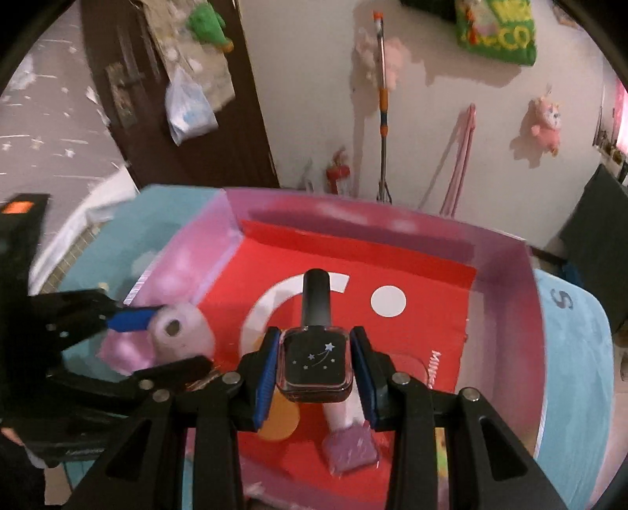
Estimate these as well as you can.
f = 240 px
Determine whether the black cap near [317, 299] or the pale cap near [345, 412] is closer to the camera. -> The black cap.
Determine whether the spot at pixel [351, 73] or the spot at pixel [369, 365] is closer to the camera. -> The spot at pixel [369, 365].
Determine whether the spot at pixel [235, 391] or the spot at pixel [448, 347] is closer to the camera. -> The spot at pixel [235, 391].
